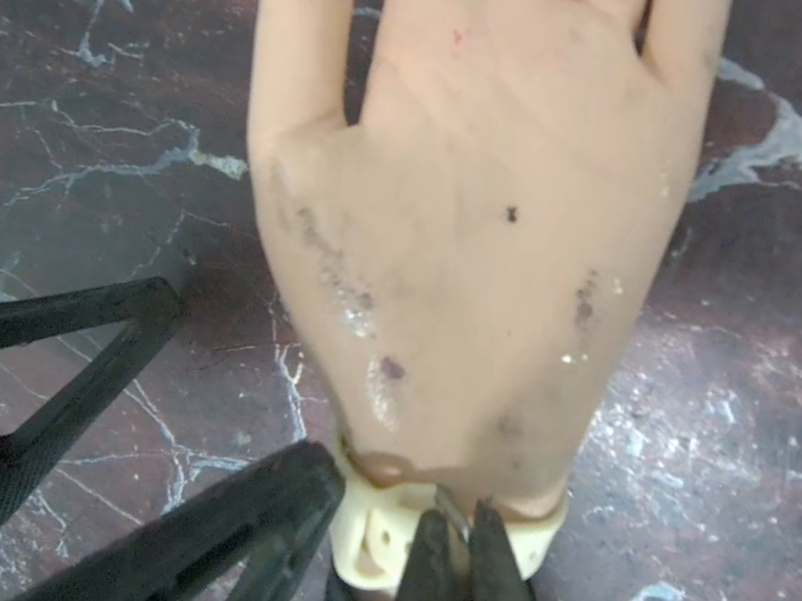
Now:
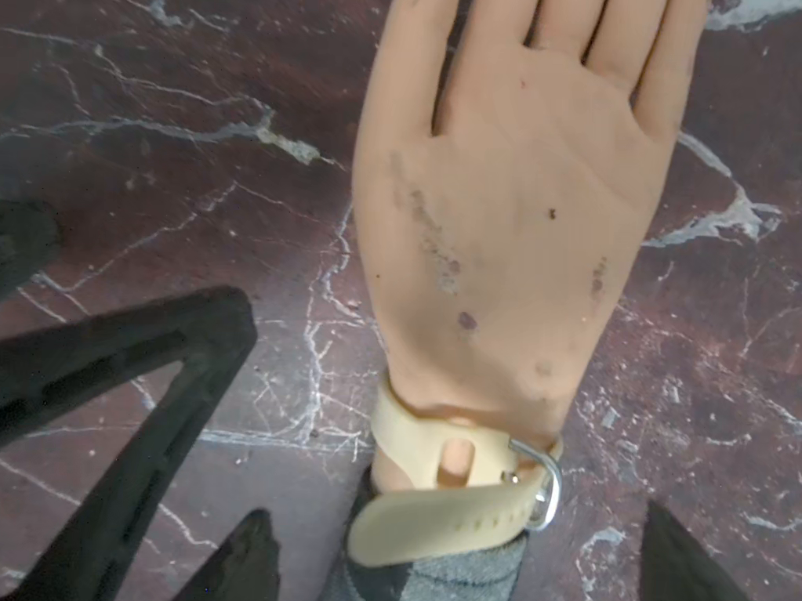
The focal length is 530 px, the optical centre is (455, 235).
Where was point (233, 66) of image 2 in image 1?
[155, 92]
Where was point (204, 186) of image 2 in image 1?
[159, 220]
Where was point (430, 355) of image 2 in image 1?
moved
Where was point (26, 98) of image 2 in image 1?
[18, 163]
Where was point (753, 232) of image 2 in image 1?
out of view
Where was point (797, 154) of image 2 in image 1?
out of view
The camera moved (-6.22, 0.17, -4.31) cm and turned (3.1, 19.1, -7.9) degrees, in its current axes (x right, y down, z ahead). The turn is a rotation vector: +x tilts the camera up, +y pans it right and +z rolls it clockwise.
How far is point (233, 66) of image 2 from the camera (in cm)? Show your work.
Same point in image 1: (155, 92)
Lens distortion: small, but non-square pixels can throw off triangulation
Estimated depth ≈ 16.8 cm
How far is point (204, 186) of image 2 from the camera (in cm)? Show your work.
Same point in image 1: (159, 220)
Lens distortion: small
Without the rotation = (159, 220) rotated by (-3.1, -19.1, 7.9) degrees = (-132, 181)
Disparity in x = -132 - 204 = -336 px
Pixels from centre = -132 - 455 = -587 px
Depth = (focal length · move right - pixels from centre · move ahead) / disparity = (530 · (-6.22) - (-587) · (-4.31)) / (-336) = (-3296.6 - 2529.97) / (-336) = -5826.57 / (-336) = 17.3 cm
